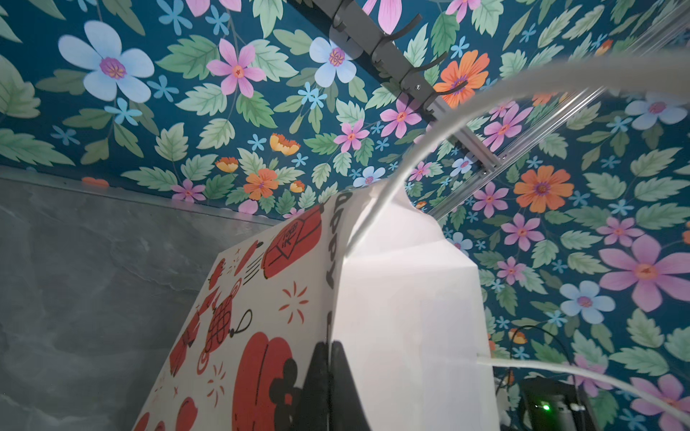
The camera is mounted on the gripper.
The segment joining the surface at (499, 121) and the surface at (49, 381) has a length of 875 millimetres.
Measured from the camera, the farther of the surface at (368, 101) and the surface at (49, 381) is the surface at (368, 101).
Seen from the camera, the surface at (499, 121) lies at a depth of 597 millimetres.
